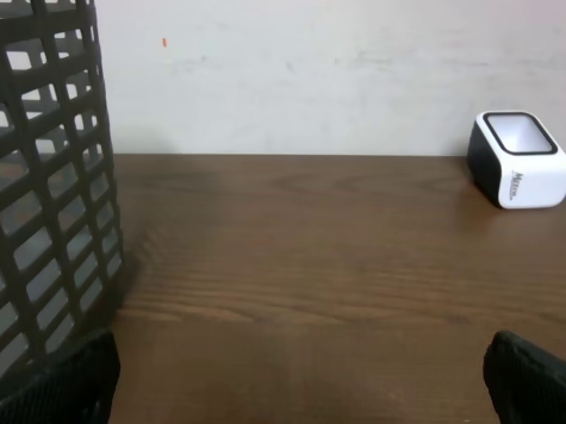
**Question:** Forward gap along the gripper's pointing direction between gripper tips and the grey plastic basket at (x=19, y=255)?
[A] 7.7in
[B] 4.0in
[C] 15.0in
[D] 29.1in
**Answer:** [B]

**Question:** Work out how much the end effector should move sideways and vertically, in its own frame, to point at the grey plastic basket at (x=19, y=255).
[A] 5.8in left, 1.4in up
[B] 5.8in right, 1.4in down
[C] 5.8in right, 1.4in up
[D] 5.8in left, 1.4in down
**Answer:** [D]

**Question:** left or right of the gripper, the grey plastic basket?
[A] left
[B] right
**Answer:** [A]

